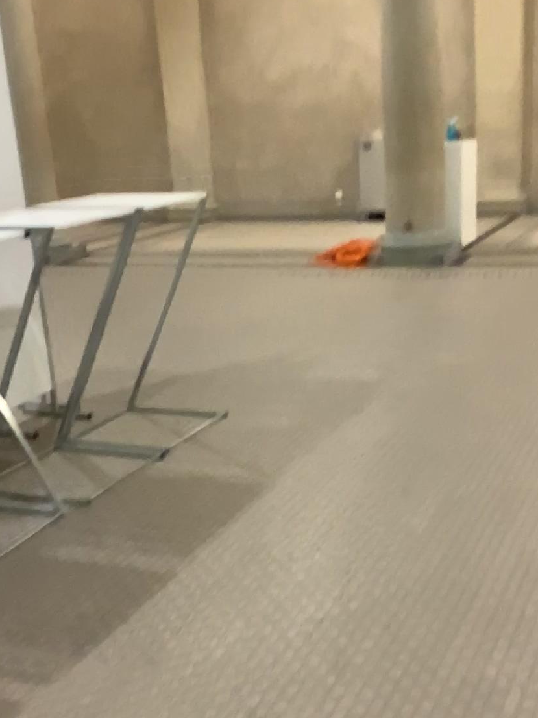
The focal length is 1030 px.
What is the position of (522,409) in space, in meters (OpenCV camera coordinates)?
(1.18, 0.24, 4.73)

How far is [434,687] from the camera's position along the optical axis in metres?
2.63

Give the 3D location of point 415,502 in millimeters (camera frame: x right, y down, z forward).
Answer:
(561, 551, 3897)

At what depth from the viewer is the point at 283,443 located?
4.61 metres

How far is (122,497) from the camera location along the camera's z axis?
4.13m

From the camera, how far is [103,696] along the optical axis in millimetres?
2676

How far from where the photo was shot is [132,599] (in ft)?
10.6

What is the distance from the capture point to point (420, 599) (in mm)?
3120

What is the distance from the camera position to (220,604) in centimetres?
316

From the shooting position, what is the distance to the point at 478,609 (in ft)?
9.97

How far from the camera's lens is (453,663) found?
275 cm
